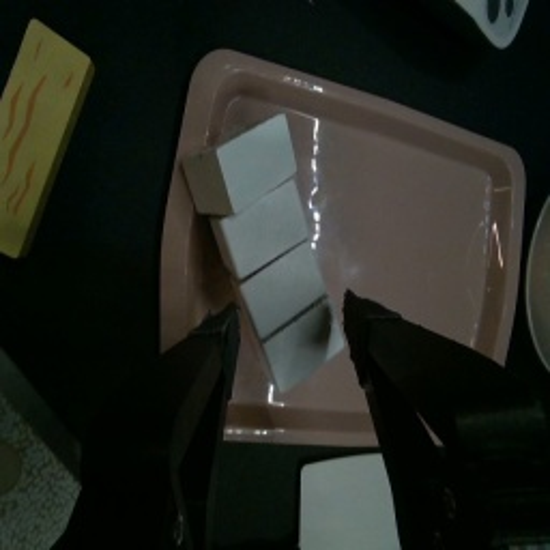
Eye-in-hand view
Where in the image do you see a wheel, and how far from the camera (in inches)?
wheel not found

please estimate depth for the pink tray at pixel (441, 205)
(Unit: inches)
roughly 8.7in

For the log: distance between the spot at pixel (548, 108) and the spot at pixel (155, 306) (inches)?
roughly 11.4in

